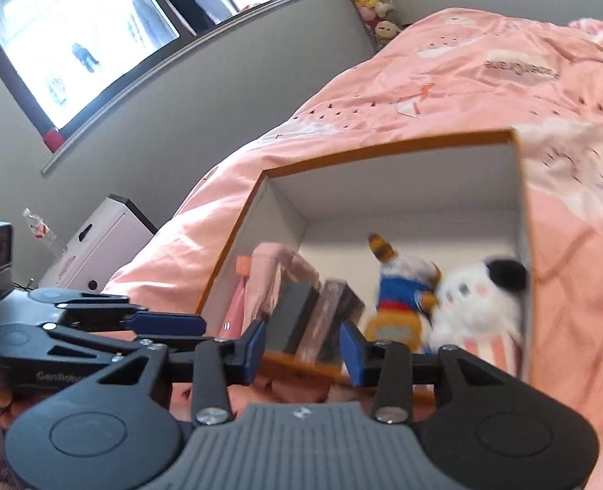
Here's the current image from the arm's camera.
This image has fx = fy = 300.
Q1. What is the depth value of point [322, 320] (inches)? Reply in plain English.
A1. The depth is 11.1 in.

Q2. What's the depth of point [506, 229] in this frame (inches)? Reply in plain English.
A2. Maybe 10.9 in.

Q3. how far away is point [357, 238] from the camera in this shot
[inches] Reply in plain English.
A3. 15.4 in.

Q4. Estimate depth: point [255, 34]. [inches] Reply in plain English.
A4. The depth is 55.1 in.

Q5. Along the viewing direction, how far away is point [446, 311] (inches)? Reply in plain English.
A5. Roughly 8.6 in from the viewpoint.

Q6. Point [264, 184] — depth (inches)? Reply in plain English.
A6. Its depth is about 15.1 in.

